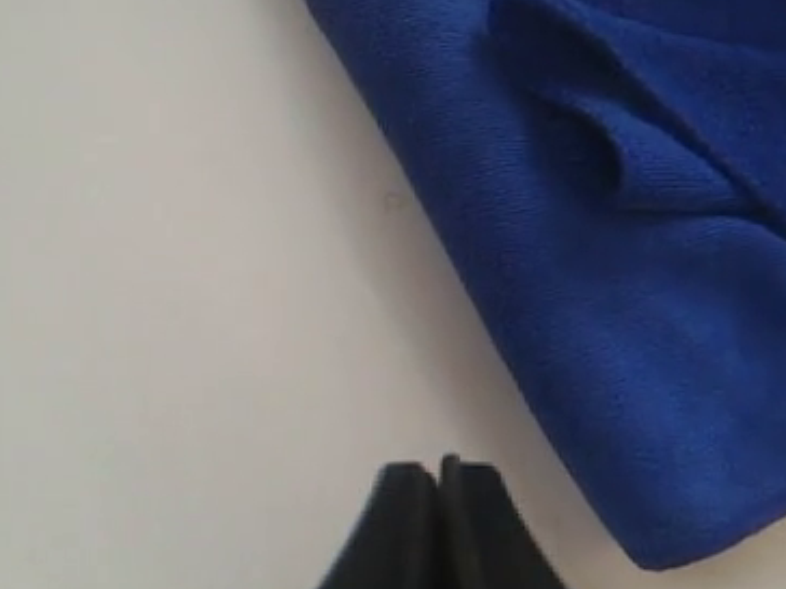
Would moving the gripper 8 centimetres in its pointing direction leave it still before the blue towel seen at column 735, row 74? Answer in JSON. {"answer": true}
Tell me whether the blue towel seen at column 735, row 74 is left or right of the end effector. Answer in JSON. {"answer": "right"}
